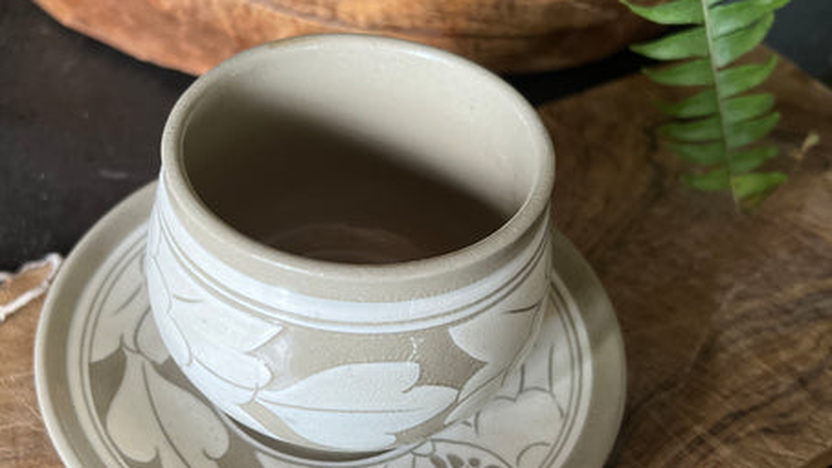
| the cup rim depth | 0.349 m |
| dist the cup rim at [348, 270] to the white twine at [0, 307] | 0.144 m |
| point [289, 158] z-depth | 0.432 m |
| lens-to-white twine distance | 0.456 m |
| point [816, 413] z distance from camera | 0.435 m |
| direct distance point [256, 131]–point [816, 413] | 0.166 m |
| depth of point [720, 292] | 0.470 m |
